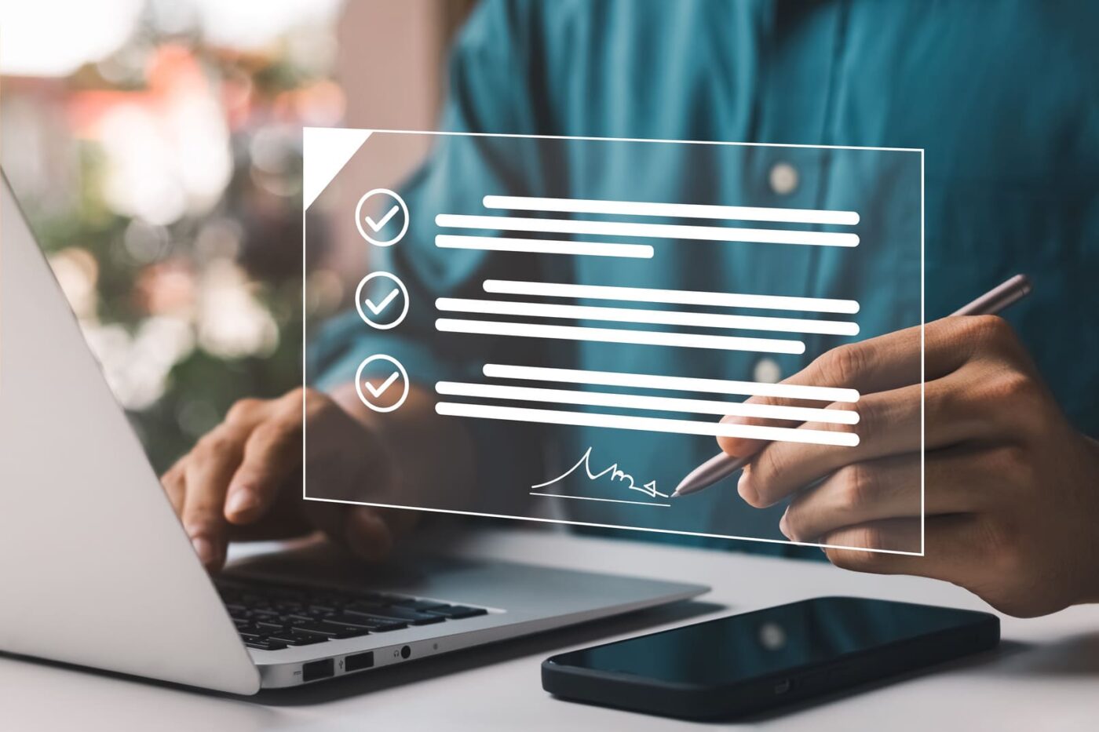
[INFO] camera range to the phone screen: 65 centimetres
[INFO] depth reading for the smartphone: 63 centimetres
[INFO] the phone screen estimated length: 13 centimetres
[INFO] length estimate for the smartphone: 14 centimetres
